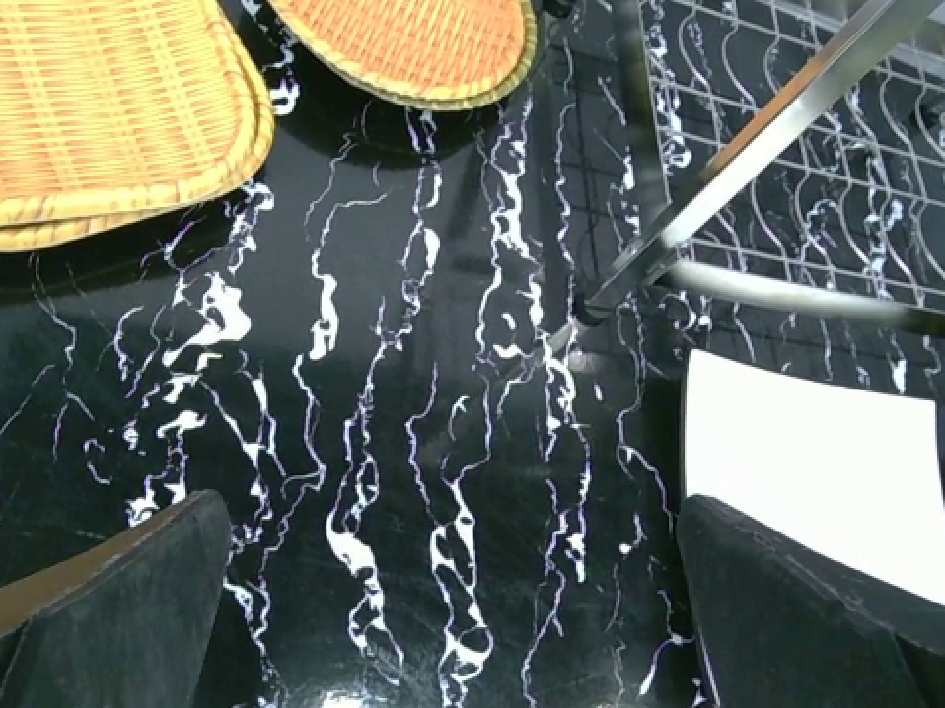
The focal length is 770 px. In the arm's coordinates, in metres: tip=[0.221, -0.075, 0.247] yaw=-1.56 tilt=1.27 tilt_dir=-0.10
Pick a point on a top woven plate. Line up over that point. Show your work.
Top woven plate: pixel (425, 22)
Where the gripper would land: (283, 638)
Gap right in the picture ≈ 0.047 m
Gap up in the picture ≈ 0.384 m
Picture right, in the arm's axes = (cos(yaw), sin(yaw)) = (cos(-1.56), sin(-1.56)) = (0.011, -1.000)
Picture up, in the arm's axes = (-sin(yaw), cos(yaw)) = (1.000, 0.011)
Move = gap right · picture right + gap up · picture up = 0.047 · (0.011, -1.000) + 0.384 · (1.000, 0.011) = (0.385, -0.043) m
Target = tip + move = (0.221, -0.075) + (0.385, -0.043) = (0.606, -0.118) m
Length of the move = √(0.385² + (-0.043)²) = 0.387 m
Already lined up (within 0.02 m)? 0.387 ≥ 0.02, so no
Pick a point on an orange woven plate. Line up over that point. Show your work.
Orange woven plate: pixel (14, 239)
Where the gripper would land: (283, 638)
Gap right in the picture ≈ -0.142 m
Gap up in the picture ≈ 0.167 m
Picture right, in the arm's axes = (cos(yaw), sin(yaw)) = (cos(-1.56), sin(-1.56)) = (0.011, -1.000)
Picture up, in the arm's axes = (-sin(yaw), cos(yaw)) = (1.000, 0.011)
Move = gap right · picture right + gap up · picture up = -0.142 · (0.011, -1.000) + 0.167 · (1.000, 0.011) = (0.165, 0.144) m
Target = tip + move = (0.221, -0.075) + (0.165, 0.144) = (0.386, 0.069) m
Length of the move = √(0.165² + 0.144²) = 0.219 m
Already lined up (within 0.02 m)? 0.219 ≥ 0.02, so no
